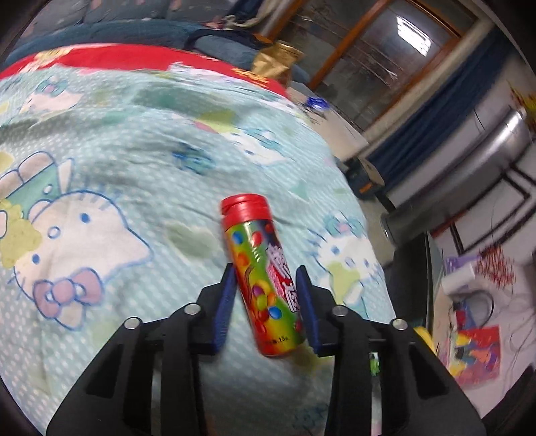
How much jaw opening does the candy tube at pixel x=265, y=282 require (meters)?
0.029 m
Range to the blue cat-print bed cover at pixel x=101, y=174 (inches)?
3.5 in
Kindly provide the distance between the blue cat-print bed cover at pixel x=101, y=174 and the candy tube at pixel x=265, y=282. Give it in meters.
0.112 m
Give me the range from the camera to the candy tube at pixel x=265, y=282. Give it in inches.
4.1 in
